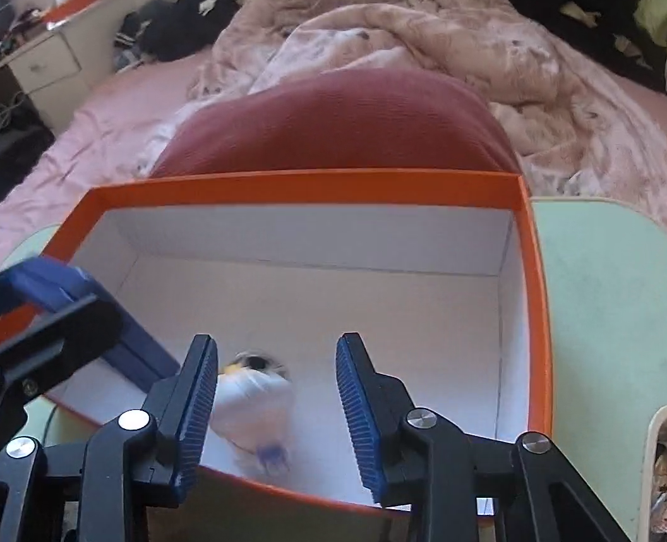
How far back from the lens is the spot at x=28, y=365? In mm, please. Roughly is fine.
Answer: 79 mm
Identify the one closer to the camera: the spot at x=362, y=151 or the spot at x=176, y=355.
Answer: the spot at x=176, y=355
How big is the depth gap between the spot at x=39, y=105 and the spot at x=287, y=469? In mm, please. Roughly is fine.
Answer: 930 mm
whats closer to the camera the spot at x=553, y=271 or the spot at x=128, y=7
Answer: the spot at x=553, y=271
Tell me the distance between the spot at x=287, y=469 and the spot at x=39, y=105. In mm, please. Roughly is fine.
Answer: 1603 mm
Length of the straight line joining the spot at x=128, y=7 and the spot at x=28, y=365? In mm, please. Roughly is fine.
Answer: 1568 mm
